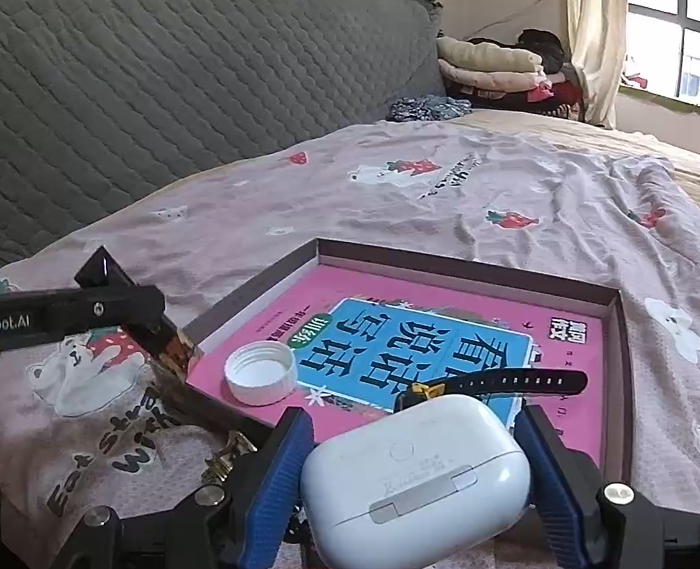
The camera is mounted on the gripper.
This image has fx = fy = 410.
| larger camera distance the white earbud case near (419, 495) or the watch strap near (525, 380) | the watch strap |
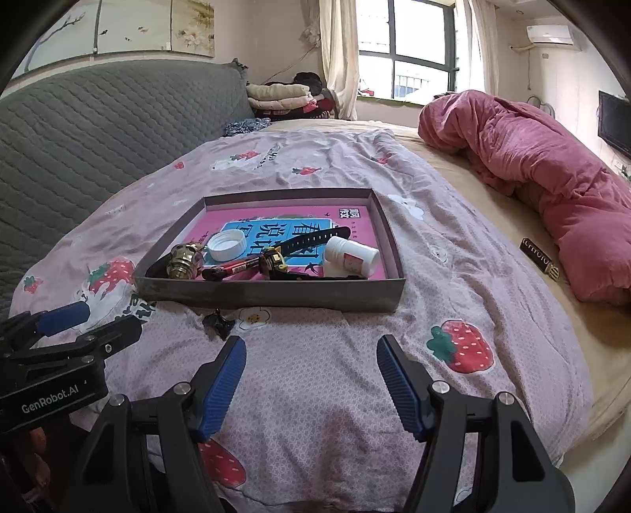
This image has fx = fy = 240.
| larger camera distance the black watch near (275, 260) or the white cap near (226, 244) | the white cap |
